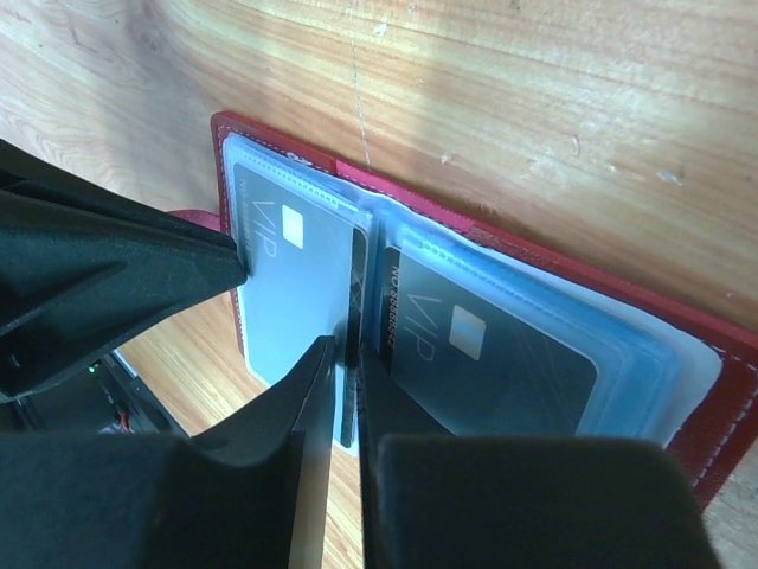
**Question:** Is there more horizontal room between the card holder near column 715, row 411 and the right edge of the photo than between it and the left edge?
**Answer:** no

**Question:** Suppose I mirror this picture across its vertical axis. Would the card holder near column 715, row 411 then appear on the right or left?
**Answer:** left

